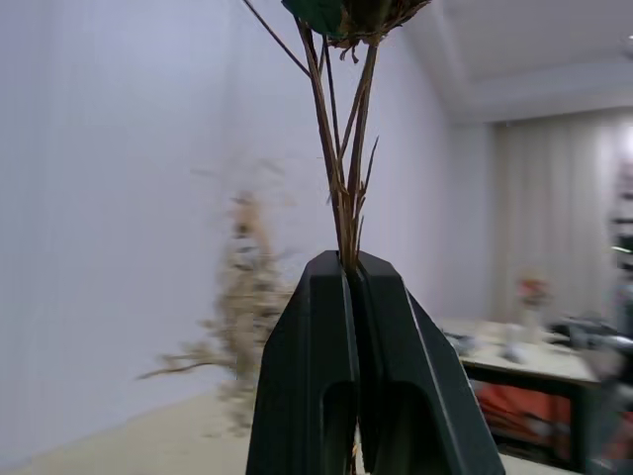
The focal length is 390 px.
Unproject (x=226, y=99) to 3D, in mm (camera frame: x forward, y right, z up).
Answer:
(798, -183, 286)

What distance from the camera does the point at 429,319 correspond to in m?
0.071

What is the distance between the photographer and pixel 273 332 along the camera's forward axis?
0.228 feet

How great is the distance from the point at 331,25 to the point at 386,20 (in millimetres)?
13

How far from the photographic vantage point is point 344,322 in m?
0.067

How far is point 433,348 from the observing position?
66mm

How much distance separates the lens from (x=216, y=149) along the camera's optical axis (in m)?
0.784

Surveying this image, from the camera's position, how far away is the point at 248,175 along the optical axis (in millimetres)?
849

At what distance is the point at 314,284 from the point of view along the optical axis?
7.4 cm

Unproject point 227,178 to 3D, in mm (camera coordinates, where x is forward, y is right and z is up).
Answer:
(805, -180, 124)

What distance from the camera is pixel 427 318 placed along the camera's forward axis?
0.071 metres

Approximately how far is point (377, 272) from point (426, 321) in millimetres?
14

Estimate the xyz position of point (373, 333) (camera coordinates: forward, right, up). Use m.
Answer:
(0.067, 0.010, -0.016)

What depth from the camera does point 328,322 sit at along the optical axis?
6.7cm
